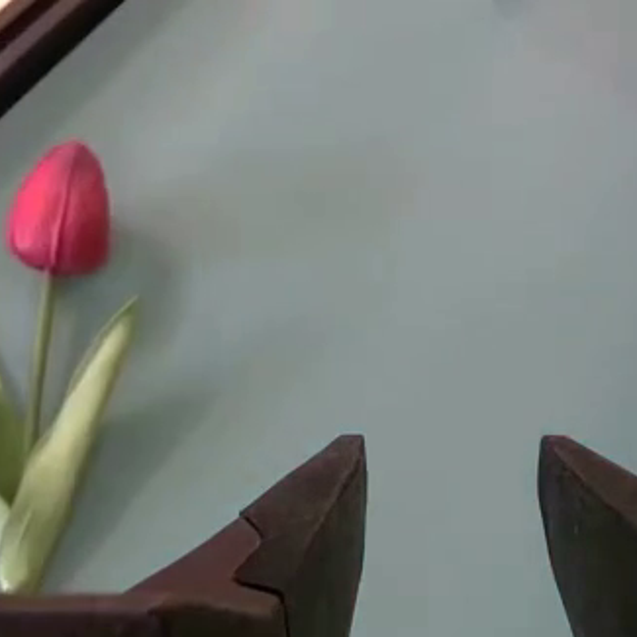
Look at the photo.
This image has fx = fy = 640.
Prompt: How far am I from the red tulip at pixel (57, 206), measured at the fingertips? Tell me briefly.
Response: The red tulip at pixel (57, 206) sits 6.9 inches from the gripper's fingertips.

